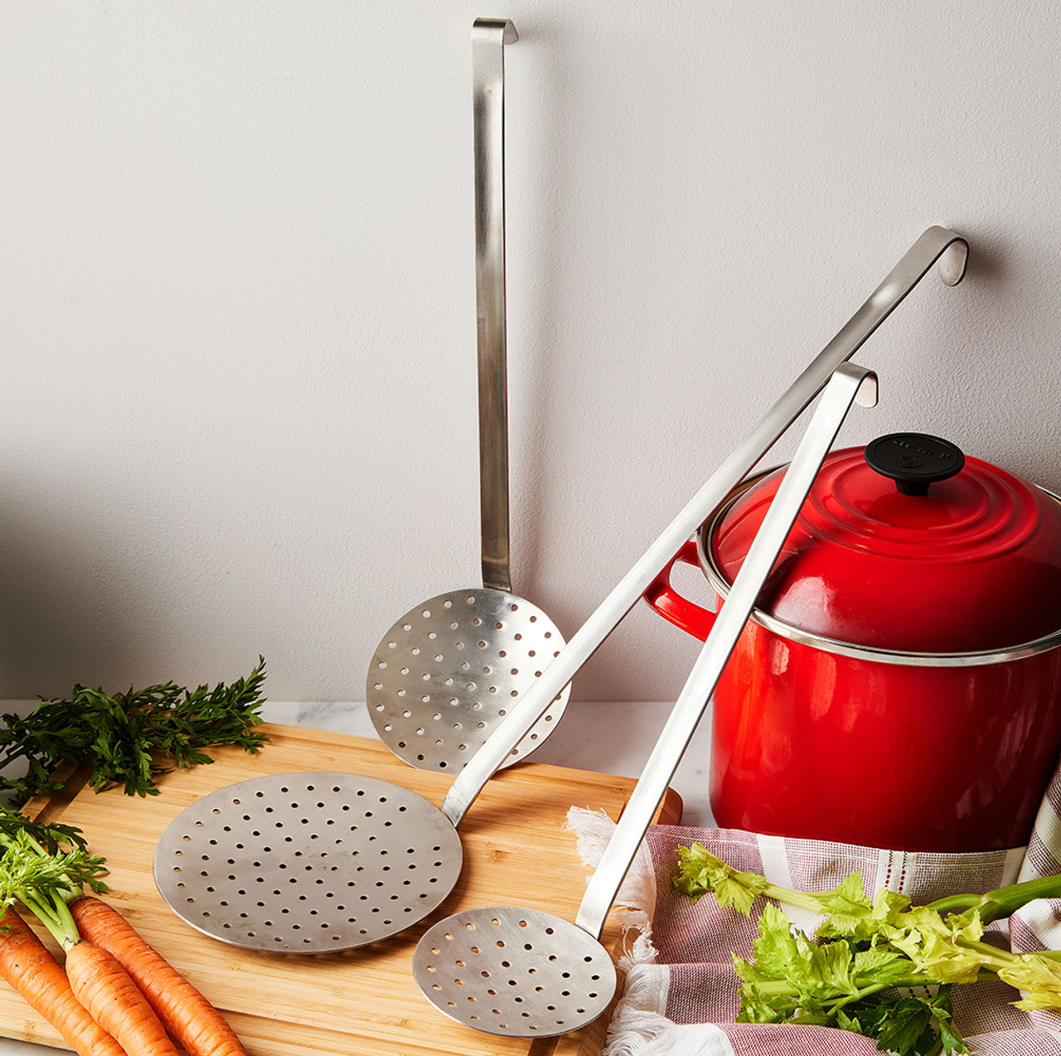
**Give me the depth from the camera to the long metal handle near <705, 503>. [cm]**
Its depth is about 100.5 centimeters.

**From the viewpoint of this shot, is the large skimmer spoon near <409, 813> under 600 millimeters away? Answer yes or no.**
no

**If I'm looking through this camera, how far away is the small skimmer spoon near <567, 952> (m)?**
Somewhere near 0.977 meters.

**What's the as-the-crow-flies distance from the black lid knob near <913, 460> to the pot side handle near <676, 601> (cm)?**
Roughly 15.9 centimeters in a straight line.

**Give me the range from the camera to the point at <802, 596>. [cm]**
It's about 96.1 centimeters away.

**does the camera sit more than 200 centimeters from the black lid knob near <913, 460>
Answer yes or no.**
no

